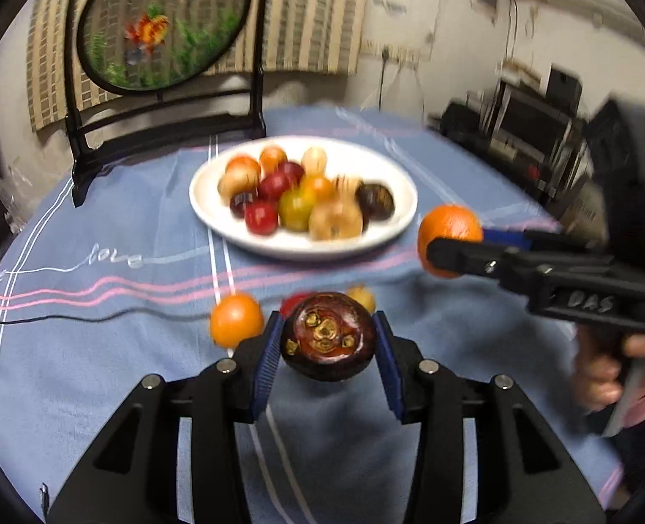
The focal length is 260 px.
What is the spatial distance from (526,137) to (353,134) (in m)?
1.274

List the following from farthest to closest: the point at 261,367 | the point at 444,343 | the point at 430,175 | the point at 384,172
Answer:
the point at 430,175 > the point at 384,172 > the point at 444,343 > the point at 261,367

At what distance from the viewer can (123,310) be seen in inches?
6.18

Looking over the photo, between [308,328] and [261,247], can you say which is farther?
[261,247]

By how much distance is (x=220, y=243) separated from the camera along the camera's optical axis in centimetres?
22.9

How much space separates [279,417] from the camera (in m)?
0.135

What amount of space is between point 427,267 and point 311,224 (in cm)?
10.4

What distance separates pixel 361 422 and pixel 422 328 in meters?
0.089

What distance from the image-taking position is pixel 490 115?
1.120 metres

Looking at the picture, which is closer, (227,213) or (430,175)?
(227,213)

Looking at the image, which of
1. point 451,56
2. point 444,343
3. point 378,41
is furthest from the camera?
point 451,56

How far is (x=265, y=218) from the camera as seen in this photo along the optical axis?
221 mm

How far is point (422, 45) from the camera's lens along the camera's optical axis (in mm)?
883

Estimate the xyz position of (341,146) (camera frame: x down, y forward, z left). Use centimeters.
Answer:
(-17.2, 36.0, -2.8)

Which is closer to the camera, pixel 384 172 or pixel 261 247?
pixel 261 247

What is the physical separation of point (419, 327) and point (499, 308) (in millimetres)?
92

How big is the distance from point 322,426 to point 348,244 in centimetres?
13.0

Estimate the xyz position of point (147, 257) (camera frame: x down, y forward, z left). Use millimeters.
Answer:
(-2, 207, 167)

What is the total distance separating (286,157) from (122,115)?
301mm

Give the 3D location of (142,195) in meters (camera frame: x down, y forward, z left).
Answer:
(-0.084, 0.274, 0.237)

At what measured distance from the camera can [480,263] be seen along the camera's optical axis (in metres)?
0.109

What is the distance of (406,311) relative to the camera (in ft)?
0.655

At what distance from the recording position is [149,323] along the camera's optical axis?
15.5cm
